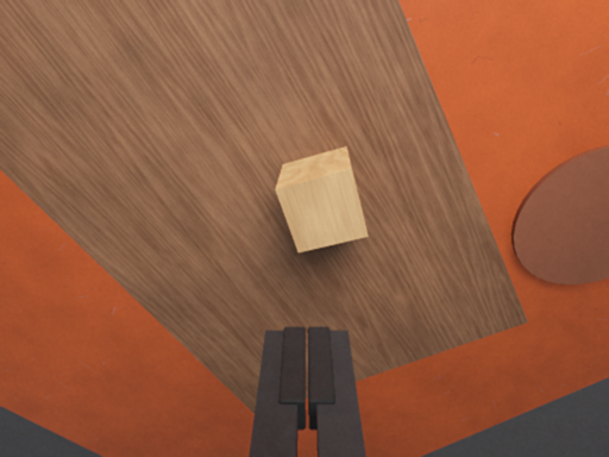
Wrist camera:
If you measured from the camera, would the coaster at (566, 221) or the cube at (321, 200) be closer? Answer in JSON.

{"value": "cube"}

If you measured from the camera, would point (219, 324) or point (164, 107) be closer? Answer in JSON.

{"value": "point (164, 107)"}

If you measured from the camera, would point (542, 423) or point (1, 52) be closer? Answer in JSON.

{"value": "point (1, 52)"}

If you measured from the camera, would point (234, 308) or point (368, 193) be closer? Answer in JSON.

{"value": "point (368, 193)"}

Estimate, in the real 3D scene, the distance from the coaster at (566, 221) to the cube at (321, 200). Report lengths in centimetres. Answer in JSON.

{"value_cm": 16.7}

